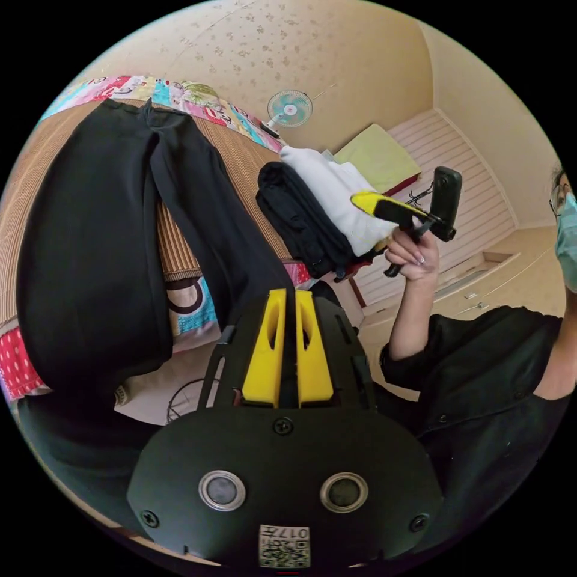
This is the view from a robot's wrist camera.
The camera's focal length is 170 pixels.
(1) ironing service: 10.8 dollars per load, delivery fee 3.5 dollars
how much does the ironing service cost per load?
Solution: the ironing service costs 10.8 dollars per load.
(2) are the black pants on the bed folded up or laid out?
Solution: laid out flat
(3) Out of the point at [262, 202] and the green pillow located at [375, 155], which is closer in? Answer in a sentence.
Solution: I'd say the point at [262, 202].
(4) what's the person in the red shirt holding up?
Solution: the shirt is black, and they're holding a black and yellow gripper
(5) I want to know how far the point at [300, 169] is from the camera. No need to be exact. Answer in a sentence.
Solution: It's roughly 0.44 m from the lens.
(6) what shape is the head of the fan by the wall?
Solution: the fan's head is round.
(7) Determine whether the point at [235, 351] is located at a distance greater than 0.04 m from the camera.
Solution: Yes.
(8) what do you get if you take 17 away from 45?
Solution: 28
